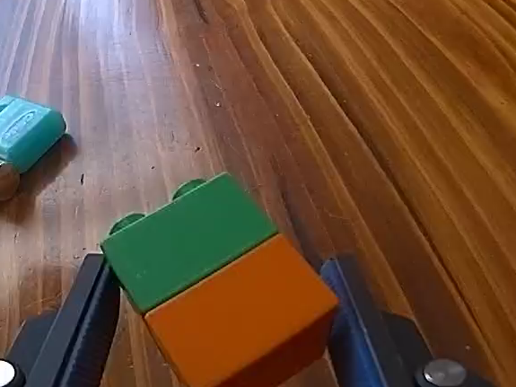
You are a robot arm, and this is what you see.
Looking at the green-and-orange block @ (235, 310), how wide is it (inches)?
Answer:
1.2in.
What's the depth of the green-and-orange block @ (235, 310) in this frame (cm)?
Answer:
9.5cm.
